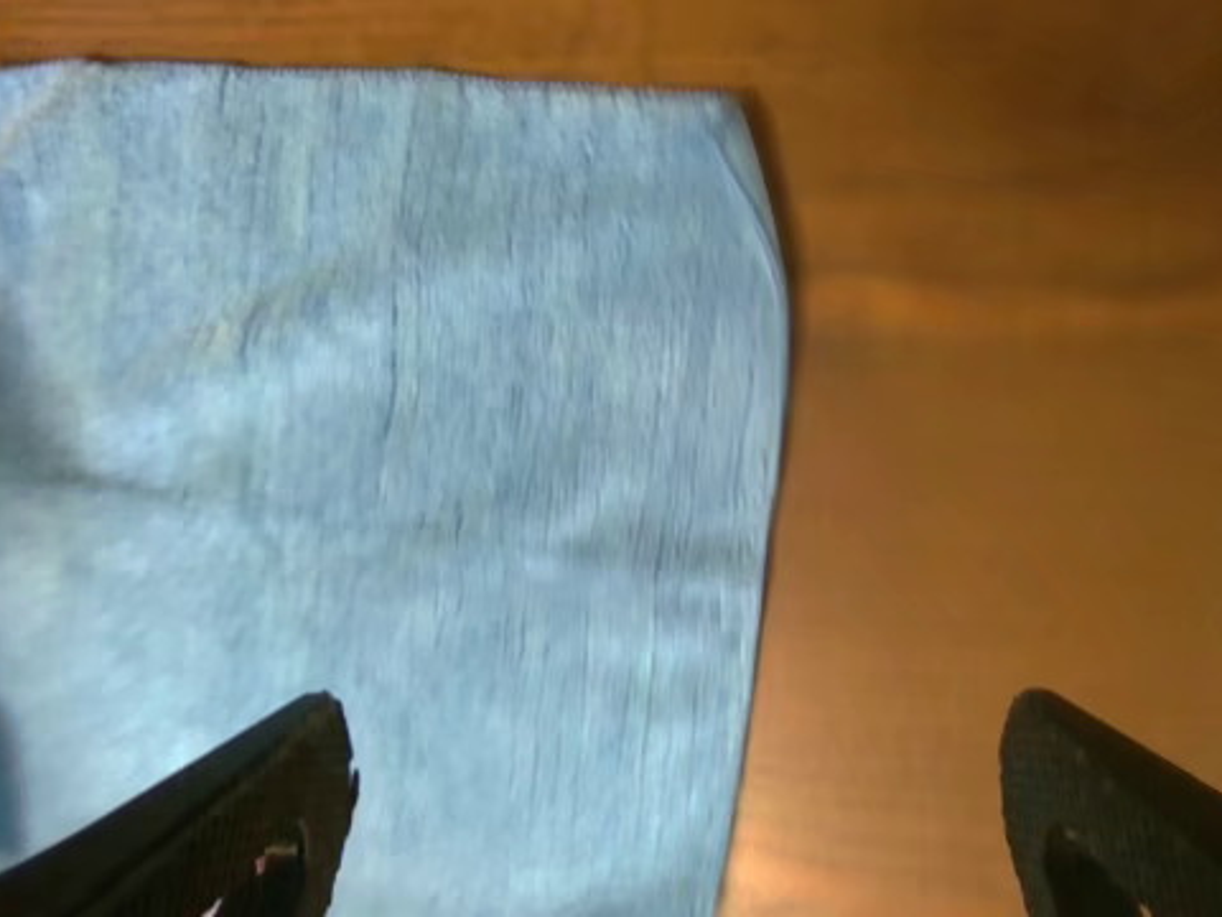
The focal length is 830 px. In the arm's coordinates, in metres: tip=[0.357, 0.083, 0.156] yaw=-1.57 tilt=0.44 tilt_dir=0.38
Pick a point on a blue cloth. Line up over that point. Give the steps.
Blue cloth: at (362, 332)
Where the gripper would land: (757, 555)
Gap right in the image ~ -0.133 m
Gap up in the image ~ 0.071 m
Image right, in the arm's axes = (cos(yaw), sin(yaw)) = (cos(-1.57), sin(-1.57)) = (0.001, -1.000)
Image up, in the arm's axes = (-sin(yaw), cos(yaw)) = (1.000, 0.001)
Move = gap right * image right + gap up * image up = -0.133 * (0.001, -1.000) + 0.071 * (1.000, 0.001) = (0.071, 0.133) m
Target = tip + move = (0.357, 0.083) + (0.071, 0.133) = (0.428, 0.216) m
Distance to move = sqrt(0.071**2 + 0.133**2) = 0.151 m
Lined up before moving (within 0.02 m)? 0.151 >= 0.02, so no
